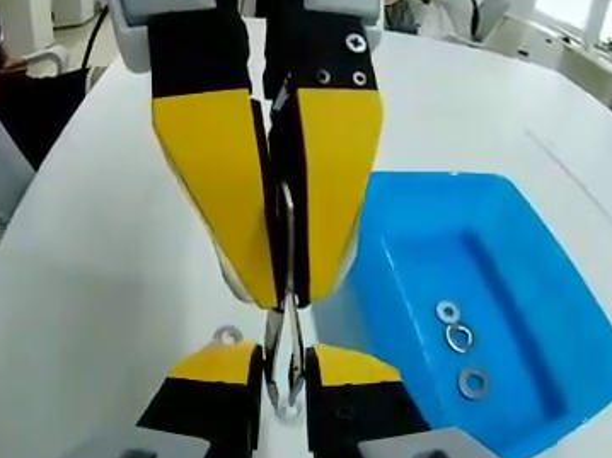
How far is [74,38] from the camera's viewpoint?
2.58m

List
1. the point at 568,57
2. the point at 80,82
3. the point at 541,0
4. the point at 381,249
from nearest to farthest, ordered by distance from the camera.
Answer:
the point at 381,249 → the point at 80,82 → the point at 568,57 → the point at 541,0

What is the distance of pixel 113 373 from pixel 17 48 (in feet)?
11.62

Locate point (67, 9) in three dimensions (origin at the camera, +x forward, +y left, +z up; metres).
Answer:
(2.645, 2.523, 2.239)

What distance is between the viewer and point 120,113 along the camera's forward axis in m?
0.32

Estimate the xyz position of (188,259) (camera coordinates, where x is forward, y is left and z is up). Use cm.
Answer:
(20.9, 7.0, -2.0)

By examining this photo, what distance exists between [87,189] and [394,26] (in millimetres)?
2330

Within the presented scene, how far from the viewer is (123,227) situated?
21.7cm

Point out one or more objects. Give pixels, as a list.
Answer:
- tweezers (282, 337)

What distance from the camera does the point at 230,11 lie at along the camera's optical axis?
0.07 metres

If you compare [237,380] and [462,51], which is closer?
[237,380]

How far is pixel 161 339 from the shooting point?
0.17 metres

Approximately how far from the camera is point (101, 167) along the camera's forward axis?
0.26m

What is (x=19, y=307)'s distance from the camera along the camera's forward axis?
0.16 metres

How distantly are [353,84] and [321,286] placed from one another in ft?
0.15

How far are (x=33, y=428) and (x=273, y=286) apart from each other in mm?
153

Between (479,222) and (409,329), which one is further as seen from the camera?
(479,222)

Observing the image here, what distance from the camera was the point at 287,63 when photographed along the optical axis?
78 millimetres
